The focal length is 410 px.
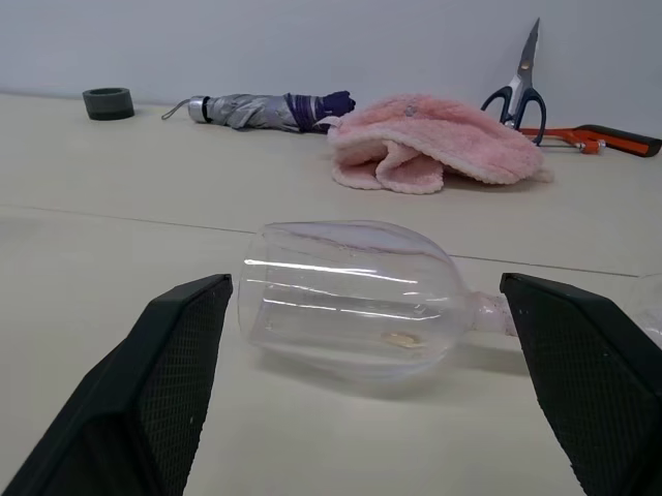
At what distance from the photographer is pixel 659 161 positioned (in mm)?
505

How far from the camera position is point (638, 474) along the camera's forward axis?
2.42 inches

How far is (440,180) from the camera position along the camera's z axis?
39.4cm

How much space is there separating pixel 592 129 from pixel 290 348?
21.20 inches

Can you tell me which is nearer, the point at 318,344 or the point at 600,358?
the point at 600,358

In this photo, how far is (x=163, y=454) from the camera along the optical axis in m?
0.064

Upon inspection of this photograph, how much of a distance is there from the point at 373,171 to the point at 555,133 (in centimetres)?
29.6

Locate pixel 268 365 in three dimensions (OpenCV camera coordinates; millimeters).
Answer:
(-27, 56, 194)

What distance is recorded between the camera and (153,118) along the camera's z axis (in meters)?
0.629

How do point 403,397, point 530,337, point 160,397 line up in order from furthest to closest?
point 403,397, point 530,337, point 160,397

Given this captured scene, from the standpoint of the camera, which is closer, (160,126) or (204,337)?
(204,337)

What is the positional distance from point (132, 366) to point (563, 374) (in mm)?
77

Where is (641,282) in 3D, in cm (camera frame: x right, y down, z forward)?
(20.6, 2.3, 26.3)

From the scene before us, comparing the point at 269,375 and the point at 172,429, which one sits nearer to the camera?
the point at 172,429

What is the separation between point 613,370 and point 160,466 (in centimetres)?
7.3

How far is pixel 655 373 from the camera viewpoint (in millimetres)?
60

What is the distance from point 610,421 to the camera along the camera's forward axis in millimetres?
65

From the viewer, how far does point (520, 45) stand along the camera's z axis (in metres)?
0.554

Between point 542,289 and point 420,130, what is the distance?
13.18 inches

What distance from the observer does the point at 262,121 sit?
1.852ft

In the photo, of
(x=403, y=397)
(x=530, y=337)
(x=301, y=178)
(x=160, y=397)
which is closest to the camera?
(x=160, y=397)

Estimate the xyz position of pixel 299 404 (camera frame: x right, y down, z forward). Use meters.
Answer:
(-0.011, 0.068, 0.175)

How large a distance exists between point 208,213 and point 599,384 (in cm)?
31.3
